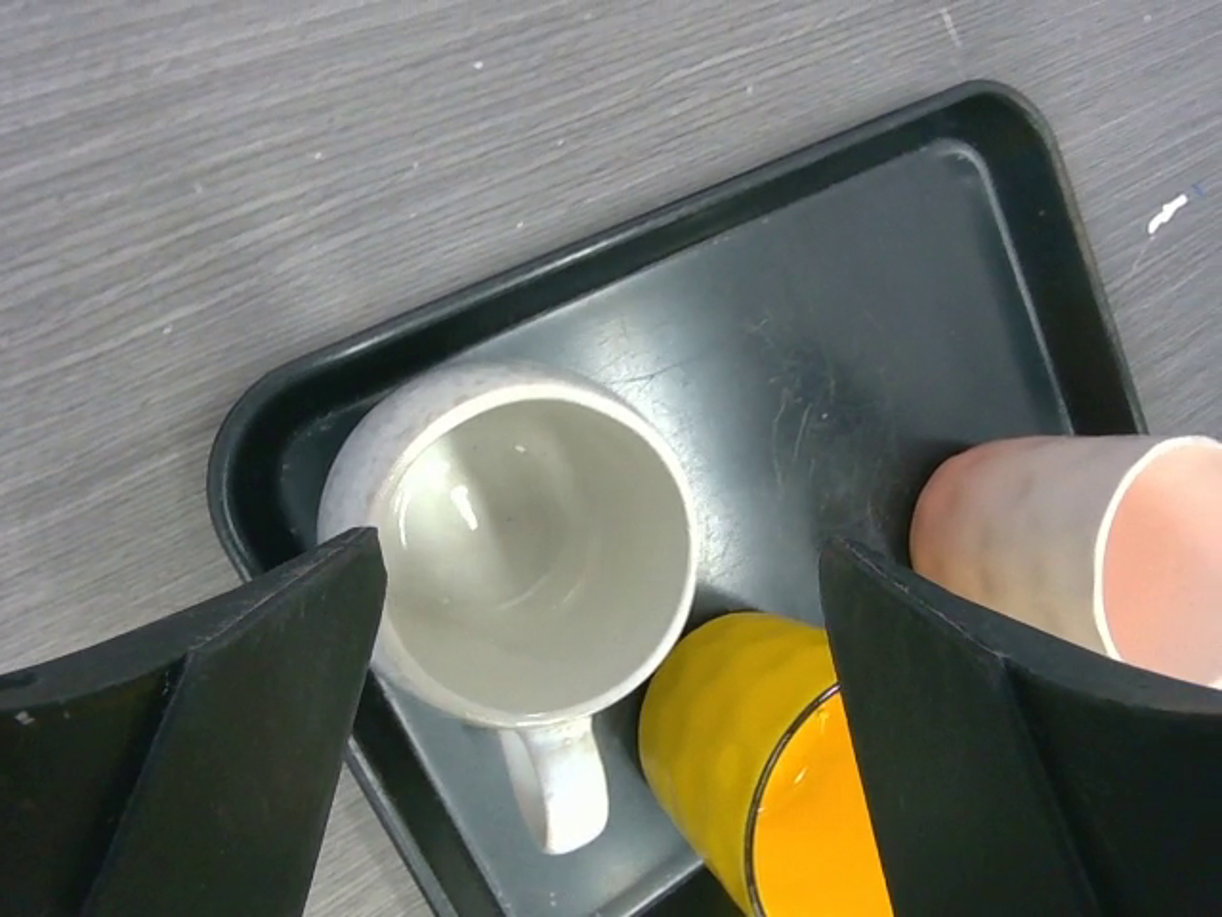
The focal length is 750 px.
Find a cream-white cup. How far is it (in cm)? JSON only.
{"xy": [527, 505], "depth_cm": 24.3}
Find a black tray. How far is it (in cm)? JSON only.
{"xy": [875, 304], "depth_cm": 30.2}
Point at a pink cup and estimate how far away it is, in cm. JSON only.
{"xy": [1079, 535], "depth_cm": 23.4}
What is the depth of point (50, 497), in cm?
20.7
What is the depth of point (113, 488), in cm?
21.2
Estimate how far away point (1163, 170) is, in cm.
36.0
